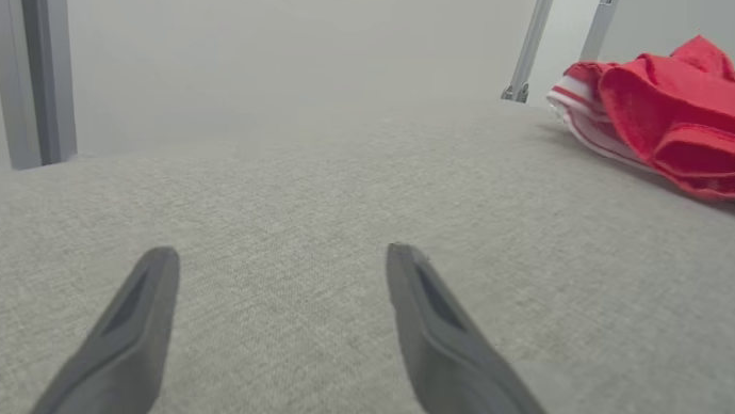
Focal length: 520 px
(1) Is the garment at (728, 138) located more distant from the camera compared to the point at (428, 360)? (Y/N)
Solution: Y
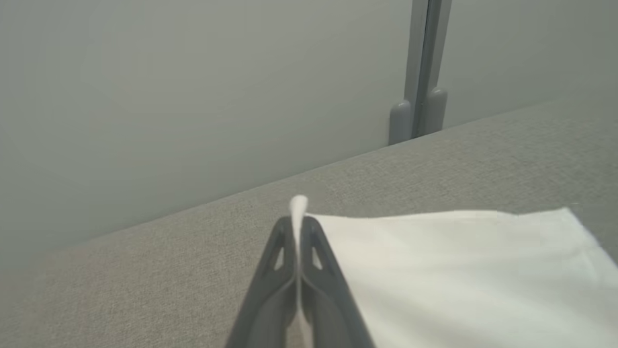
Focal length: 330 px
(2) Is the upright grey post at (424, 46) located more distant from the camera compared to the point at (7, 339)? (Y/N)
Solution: Y
